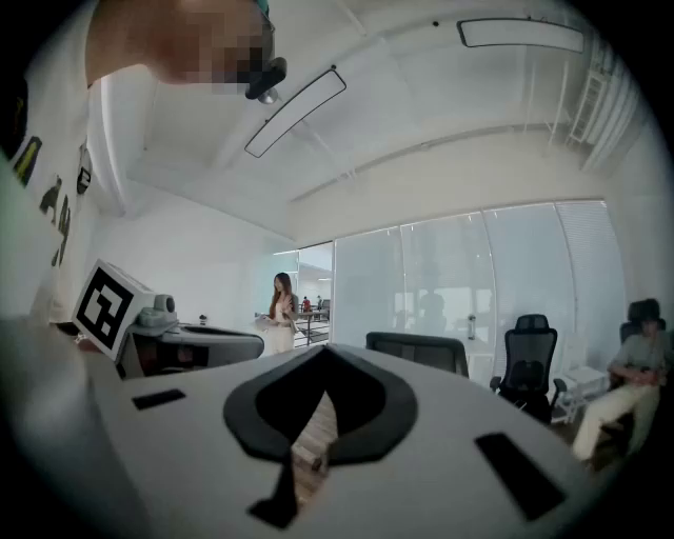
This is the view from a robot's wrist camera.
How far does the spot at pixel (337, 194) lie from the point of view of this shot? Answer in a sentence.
The spot at pixel (337, 194) lies at roughly 9.5 ft from the camera.

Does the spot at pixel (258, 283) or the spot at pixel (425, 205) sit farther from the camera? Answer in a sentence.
Ranking the spot at pixel (258, 283) and the spot at pixel (425, 205) by depth, the farther comes out as the spot at pixel (258, 283).

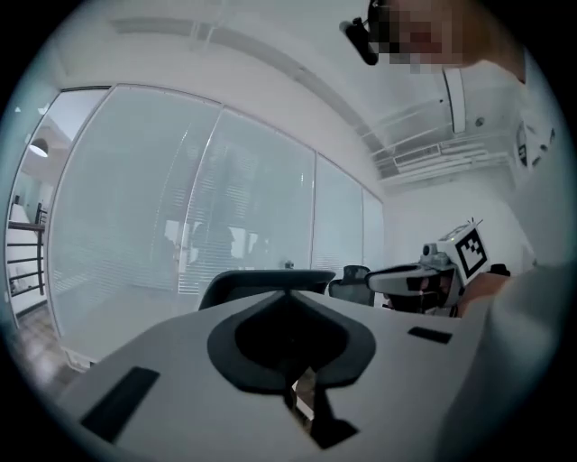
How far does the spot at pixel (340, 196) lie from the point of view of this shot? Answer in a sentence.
The spot at pixel (340, 196) lies at roughly 5.6 ft from the camera.

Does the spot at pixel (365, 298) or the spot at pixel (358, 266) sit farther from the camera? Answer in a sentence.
Ranking the spot at pixel (365, 298) and the spot at pixel (358, 266) by depth, the farther comes out as the spot at pixel (358, 266).

